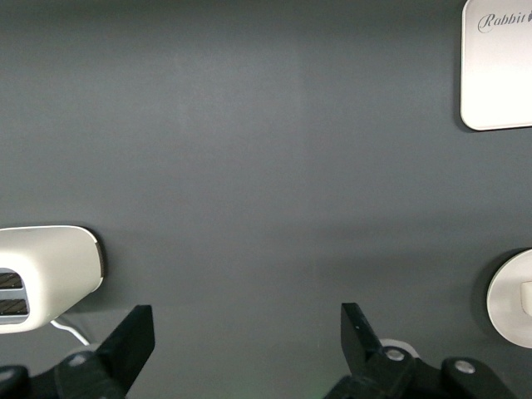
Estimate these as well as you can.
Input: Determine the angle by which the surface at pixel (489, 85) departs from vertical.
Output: 89°
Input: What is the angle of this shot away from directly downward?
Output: 10°
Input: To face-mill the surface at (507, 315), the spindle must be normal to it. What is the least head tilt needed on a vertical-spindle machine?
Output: 14°
